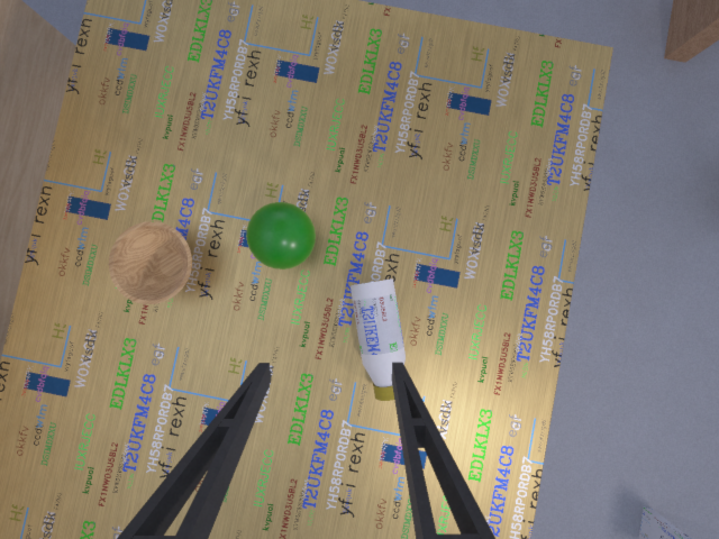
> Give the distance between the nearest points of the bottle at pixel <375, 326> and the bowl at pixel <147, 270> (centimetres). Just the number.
16
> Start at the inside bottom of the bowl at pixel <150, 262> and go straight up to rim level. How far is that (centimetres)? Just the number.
4
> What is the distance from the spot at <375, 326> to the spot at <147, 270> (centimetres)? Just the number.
25
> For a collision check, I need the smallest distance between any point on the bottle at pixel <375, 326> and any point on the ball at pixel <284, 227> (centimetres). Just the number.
5
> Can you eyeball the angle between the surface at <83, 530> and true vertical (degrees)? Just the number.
90
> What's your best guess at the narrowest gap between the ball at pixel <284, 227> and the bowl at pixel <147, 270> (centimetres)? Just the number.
6
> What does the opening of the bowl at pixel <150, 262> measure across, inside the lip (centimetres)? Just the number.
7
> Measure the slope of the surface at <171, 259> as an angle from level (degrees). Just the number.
2
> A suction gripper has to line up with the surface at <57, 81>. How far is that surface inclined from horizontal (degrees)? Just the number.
90
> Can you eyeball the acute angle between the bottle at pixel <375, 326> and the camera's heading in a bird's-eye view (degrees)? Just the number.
5
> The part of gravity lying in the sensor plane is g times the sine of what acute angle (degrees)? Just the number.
2
